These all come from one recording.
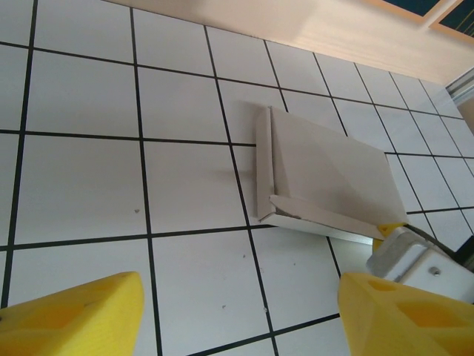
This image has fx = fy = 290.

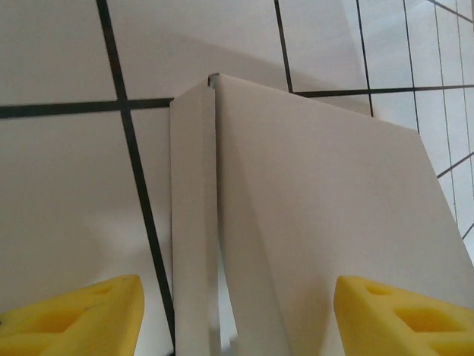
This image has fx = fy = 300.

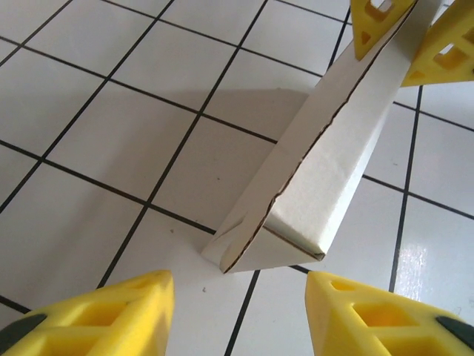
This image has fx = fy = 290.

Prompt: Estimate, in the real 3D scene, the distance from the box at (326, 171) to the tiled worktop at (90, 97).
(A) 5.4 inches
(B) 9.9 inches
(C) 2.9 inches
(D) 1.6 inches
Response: (B) 9.9 inches

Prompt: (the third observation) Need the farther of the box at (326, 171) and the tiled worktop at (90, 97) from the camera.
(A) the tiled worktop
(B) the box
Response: (A) the tiled worktop

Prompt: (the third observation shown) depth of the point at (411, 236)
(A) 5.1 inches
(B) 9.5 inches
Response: (B) 9.5 inches

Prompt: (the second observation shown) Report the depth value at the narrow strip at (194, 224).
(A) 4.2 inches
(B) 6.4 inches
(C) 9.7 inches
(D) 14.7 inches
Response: (A) 4.2 inches

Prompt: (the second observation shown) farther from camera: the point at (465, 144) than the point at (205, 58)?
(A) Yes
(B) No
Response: (A) Yes

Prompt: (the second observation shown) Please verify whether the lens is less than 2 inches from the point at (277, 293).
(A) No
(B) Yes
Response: (A) No

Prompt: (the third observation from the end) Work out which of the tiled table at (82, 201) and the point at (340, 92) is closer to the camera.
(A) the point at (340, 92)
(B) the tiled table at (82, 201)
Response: (B) the tiled table at (82, 201)

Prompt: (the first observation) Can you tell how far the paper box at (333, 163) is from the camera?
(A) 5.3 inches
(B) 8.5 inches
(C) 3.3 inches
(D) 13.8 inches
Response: (D) 13.8 inches

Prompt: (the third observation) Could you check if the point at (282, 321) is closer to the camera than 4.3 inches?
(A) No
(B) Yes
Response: (A) No

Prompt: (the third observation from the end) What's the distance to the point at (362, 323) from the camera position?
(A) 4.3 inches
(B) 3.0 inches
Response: (B) 3.0 inches

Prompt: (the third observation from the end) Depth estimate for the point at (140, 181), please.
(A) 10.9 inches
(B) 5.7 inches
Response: (A) 10.9 inches

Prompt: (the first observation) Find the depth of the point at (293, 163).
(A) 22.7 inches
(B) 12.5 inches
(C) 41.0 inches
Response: (B) 12.5 inches

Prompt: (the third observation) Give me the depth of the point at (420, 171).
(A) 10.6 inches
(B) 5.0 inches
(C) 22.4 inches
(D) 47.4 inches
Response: (A) 10.6 inches

